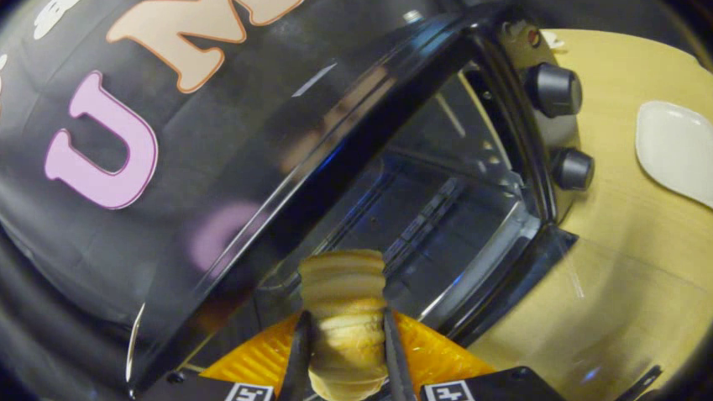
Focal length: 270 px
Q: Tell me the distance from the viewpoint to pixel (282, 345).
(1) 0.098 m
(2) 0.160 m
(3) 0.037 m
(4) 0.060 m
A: 1
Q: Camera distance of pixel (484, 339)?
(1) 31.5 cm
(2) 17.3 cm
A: 2
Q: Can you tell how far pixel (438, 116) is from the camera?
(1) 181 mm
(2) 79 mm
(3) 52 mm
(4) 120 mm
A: 1
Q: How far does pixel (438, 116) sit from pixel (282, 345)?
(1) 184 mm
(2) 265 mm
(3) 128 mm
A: 1
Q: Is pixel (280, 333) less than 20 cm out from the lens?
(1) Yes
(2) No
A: 1
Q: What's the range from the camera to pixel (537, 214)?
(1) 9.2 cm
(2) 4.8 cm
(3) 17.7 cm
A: 3
